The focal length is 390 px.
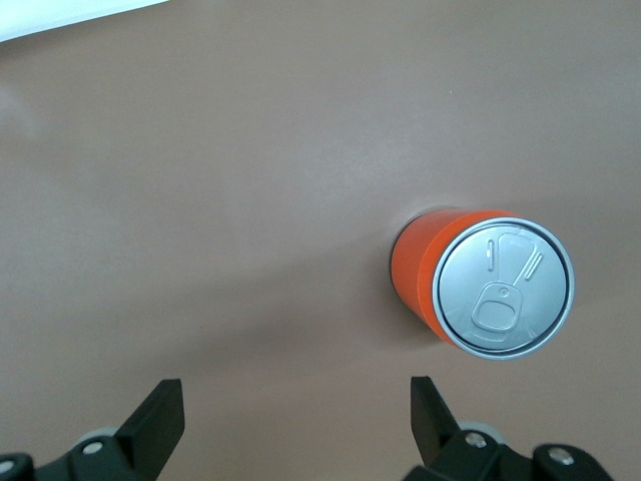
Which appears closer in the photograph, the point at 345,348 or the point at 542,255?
the point at 542,255

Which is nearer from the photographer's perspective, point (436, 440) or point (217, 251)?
point (436, 440)

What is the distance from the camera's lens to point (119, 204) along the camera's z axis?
2.059 feet

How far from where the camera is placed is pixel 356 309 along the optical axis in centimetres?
64.8

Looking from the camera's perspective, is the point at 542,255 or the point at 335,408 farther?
the point at 335,408

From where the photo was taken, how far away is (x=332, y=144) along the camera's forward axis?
0.621 m

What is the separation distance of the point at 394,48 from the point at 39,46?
557mm

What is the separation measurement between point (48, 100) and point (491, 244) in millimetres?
689

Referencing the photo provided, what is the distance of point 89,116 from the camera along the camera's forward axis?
24.16 inches

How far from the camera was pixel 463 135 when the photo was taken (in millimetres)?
621

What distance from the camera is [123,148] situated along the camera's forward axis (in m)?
0.619

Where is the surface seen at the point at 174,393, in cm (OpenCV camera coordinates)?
(-5.5, 5.6, 14.2)

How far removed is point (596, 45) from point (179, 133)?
0.676 meters

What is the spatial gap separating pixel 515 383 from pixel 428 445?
641 mm

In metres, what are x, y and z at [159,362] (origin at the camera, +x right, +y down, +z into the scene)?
(-0.277, 0.204, 0.654)

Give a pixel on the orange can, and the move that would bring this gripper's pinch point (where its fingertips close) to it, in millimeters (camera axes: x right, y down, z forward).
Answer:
(426, 282), offset (133, -12, 296)

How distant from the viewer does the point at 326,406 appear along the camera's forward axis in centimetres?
66.4

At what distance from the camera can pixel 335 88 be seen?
2.009 ft
